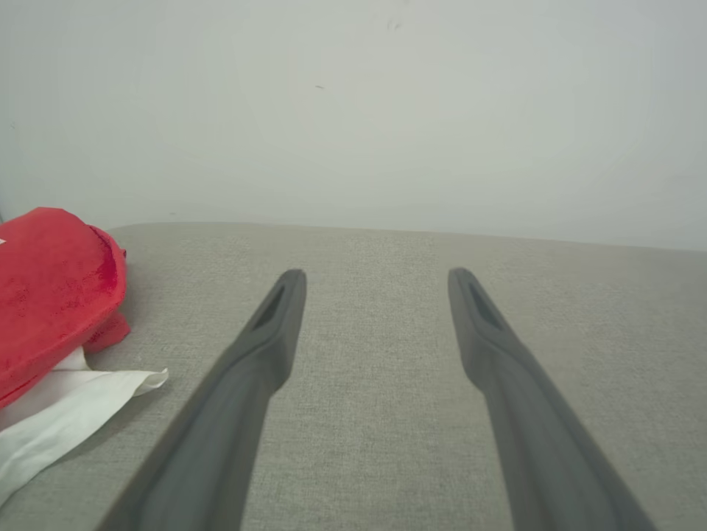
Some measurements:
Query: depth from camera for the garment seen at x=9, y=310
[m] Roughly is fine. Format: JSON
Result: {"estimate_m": 0.25}
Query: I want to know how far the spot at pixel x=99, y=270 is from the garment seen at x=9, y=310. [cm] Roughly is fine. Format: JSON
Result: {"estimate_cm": 6}
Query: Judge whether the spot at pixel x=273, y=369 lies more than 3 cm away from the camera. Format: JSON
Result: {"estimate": true}
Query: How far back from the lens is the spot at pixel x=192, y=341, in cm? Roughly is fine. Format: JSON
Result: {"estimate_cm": 29}
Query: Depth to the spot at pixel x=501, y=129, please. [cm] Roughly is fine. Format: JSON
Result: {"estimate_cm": 55}
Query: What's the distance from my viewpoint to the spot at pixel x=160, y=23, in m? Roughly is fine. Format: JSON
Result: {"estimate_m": 0.52}
